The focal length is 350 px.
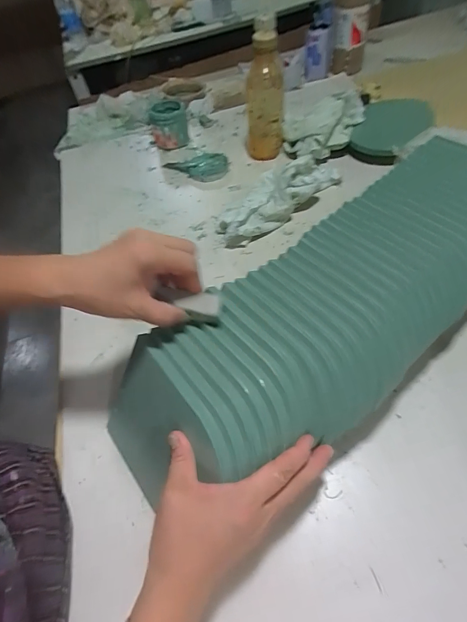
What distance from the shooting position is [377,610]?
29.9 cm

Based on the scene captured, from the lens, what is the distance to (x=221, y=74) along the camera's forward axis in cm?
103.7

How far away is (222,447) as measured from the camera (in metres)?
0.292

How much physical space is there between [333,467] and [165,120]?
730mm

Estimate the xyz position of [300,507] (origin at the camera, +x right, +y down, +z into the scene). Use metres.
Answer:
(0.068, 0.197, 0.351)

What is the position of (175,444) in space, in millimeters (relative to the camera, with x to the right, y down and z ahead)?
(-51, 116, 302)

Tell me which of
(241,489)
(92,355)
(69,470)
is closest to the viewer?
(241,489)

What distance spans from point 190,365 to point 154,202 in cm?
47.0

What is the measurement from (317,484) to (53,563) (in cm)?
25.2

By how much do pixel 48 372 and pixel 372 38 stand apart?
186.1 centimetres

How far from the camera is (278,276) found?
0.380m

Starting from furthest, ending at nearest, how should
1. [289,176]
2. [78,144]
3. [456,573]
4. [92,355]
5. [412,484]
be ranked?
[78,144]
[289,176]
[92,355]
[412,484]
[456,573]

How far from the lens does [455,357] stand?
433 mm

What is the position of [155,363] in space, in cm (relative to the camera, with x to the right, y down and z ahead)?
(-7.3, 4.9, 32.6)

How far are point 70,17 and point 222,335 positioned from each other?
1561 millimetres

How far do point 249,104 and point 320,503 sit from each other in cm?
65.2

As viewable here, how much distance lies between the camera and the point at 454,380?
0.420 m

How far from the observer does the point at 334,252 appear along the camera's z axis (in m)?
0.389

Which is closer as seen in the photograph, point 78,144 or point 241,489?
point 241,489

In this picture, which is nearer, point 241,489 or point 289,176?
point 241,489

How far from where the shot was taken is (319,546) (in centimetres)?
33.0

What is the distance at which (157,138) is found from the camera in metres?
0.782

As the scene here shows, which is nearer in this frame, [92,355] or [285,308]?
[285,308]
